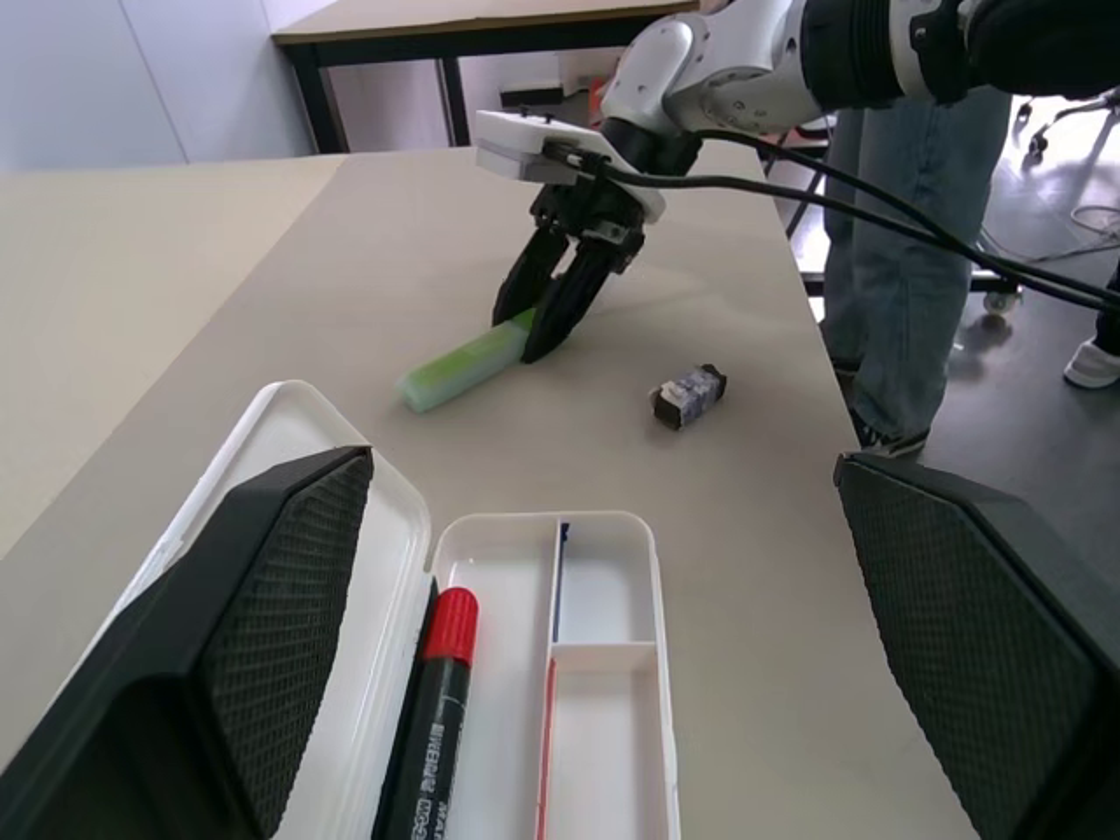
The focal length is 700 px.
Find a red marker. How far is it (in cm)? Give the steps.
Location: (433, 707)
Opposite edges: (415, 711), (463, 721)
Apparent span = √((463 - 415)² + (721 - 711)²) = 49 px
Physical span ≈ 1.6 cm
Distance = focal length × physical span / apparent span = 700 × 1.6 / 49 = 22.9 cm
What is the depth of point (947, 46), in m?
0.277
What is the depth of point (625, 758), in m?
0.212
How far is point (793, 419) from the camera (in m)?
0.328
